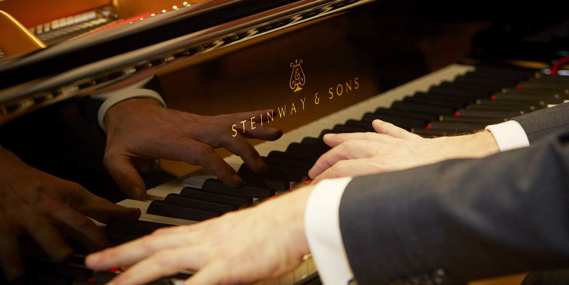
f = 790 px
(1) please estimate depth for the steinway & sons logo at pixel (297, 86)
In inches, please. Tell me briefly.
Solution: From the lens, the steinway & sons logo at pixel (297, 86) is about 35.2 in away.
